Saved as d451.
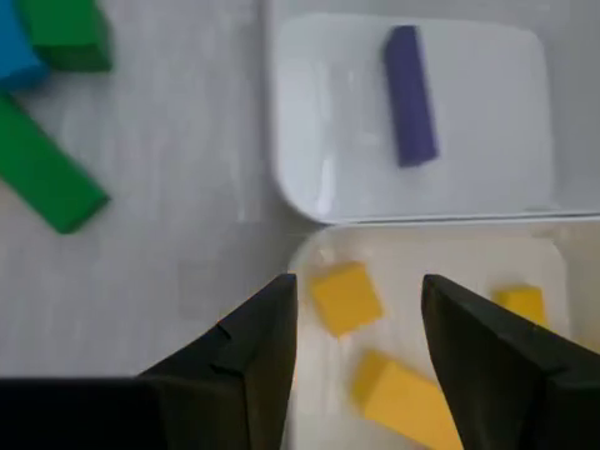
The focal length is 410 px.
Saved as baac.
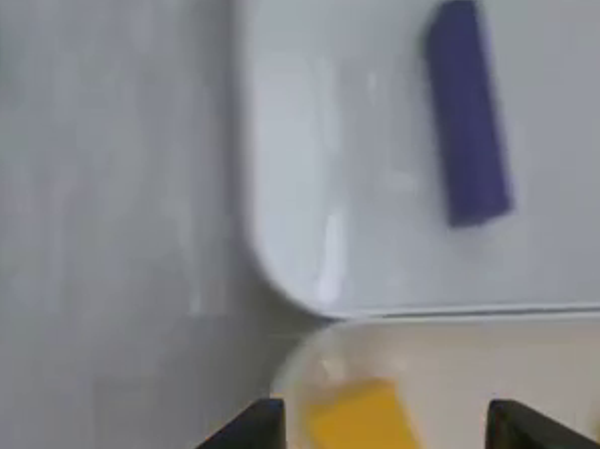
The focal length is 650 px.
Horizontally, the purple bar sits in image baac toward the right.
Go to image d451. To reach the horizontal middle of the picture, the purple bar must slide left.
